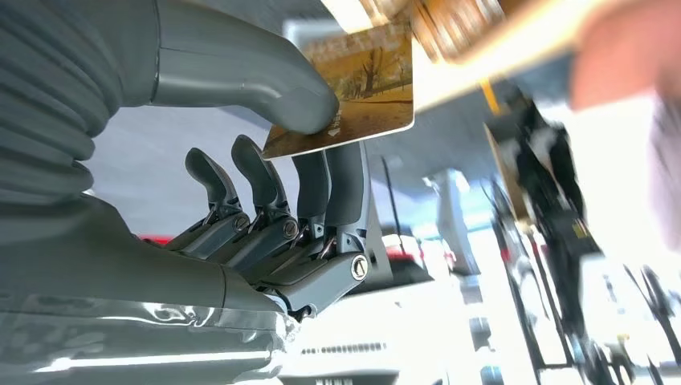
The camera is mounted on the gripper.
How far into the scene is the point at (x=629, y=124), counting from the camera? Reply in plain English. The distance between the camera and the point at (x=629, y=124) comes out to 50.0cm.
